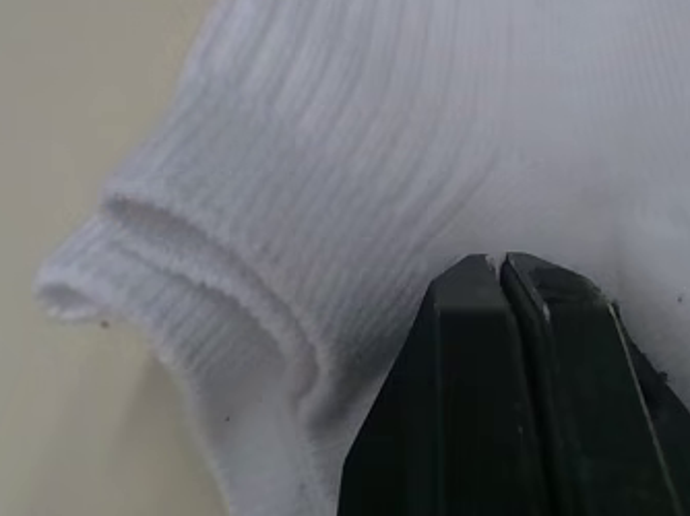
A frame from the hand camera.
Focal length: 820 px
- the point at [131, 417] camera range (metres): 0.097
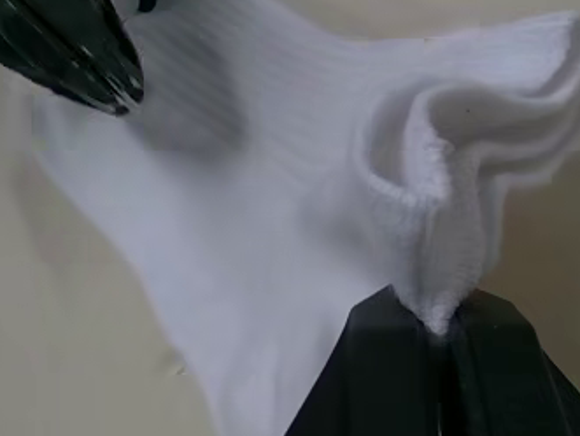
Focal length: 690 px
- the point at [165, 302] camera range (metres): 0.173
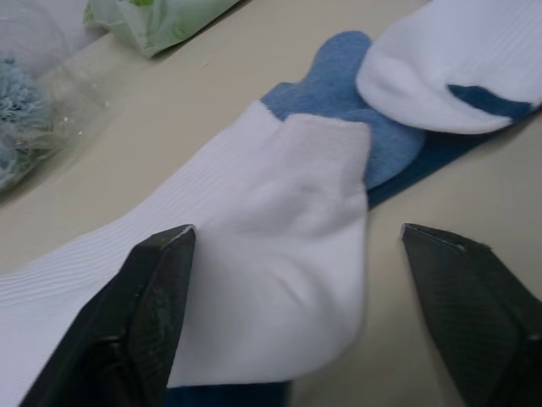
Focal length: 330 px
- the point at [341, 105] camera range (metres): 0.139
